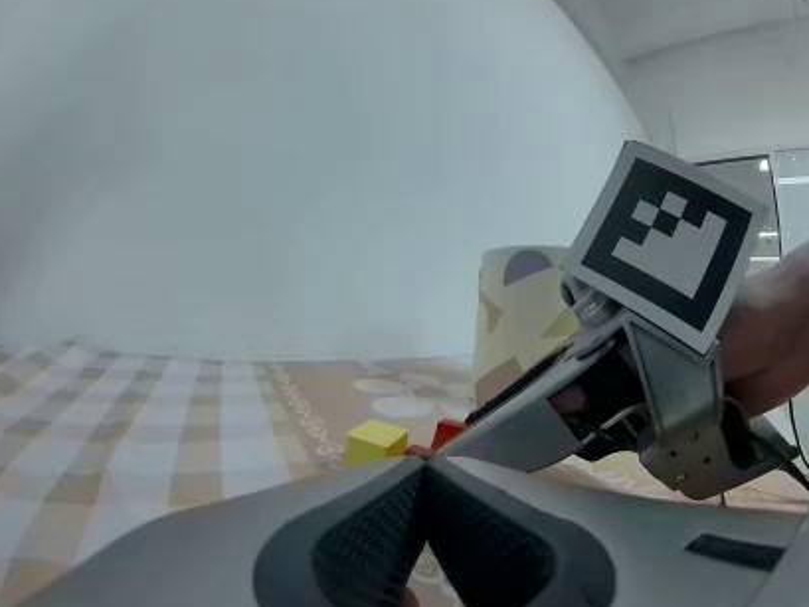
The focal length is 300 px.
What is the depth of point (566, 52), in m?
1.132
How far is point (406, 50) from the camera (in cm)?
57.4
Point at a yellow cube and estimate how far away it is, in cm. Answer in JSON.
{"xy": [376, 439], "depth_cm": 17.1}
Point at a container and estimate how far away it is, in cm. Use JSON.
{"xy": [515, 313], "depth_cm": 31.2}
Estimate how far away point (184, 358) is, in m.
0.352
